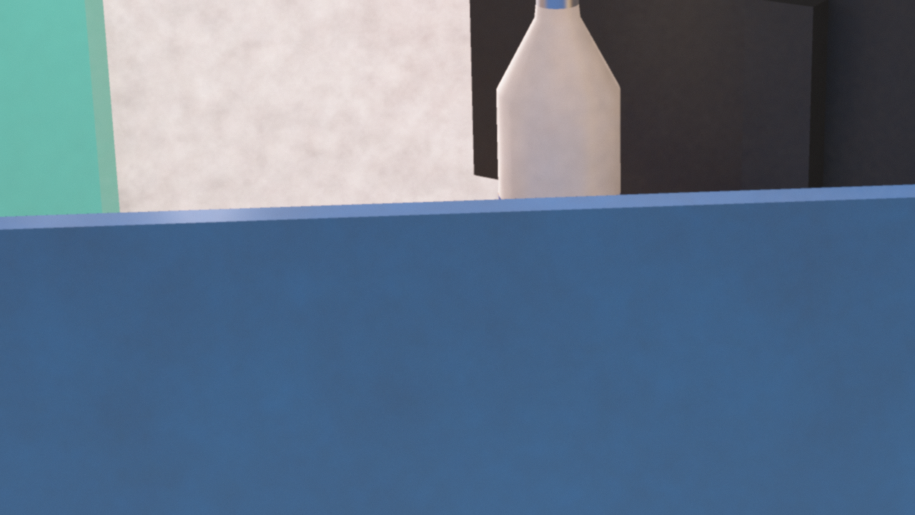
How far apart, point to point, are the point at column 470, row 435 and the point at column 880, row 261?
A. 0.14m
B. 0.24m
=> B
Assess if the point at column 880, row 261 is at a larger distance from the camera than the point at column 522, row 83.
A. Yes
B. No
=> B
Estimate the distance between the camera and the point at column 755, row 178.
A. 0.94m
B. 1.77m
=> B
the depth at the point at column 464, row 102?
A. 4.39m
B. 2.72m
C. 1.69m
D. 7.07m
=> A
